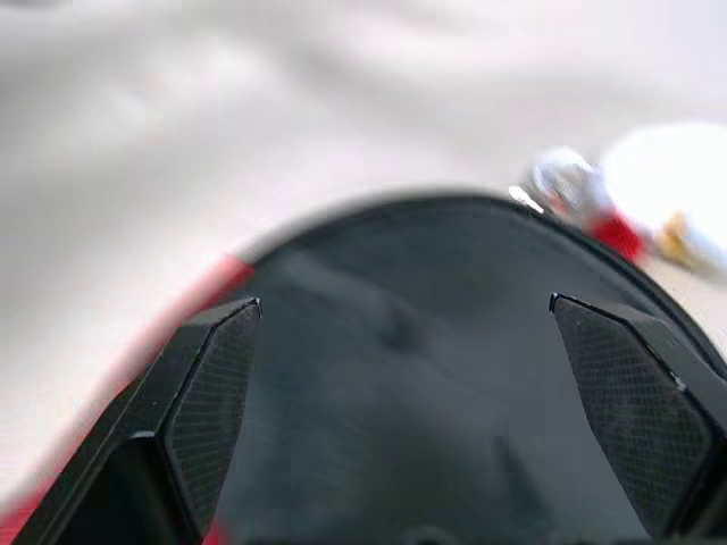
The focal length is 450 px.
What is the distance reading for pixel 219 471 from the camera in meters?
0.076

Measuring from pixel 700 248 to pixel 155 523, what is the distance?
0.216 meters

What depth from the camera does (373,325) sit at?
0.165 meters

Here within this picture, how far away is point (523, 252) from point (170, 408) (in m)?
0.160

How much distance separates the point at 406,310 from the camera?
0.553 feet

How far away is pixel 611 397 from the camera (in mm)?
81

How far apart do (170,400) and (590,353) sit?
7.8cm

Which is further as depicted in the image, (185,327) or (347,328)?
(347,328)

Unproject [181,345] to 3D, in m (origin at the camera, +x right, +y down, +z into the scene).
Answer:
(-0.029, 0.012, 0.073)

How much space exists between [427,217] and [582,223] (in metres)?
0.069

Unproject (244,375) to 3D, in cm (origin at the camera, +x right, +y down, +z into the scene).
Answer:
(-2.4, 2.2, 9.4)

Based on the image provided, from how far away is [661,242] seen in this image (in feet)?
0.620

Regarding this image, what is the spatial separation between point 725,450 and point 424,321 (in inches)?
4.31

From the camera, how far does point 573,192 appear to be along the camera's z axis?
204 millimetres

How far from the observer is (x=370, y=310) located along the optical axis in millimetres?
169

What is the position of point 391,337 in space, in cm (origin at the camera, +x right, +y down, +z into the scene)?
(1.2, 2.4, 16.1)

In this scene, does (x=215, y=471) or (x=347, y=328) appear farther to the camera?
(x=347, y=328)

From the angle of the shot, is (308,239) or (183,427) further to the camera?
(308,239)

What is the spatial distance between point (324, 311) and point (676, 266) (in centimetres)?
14.7

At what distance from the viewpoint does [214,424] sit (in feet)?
0.242

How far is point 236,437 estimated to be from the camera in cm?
8.6
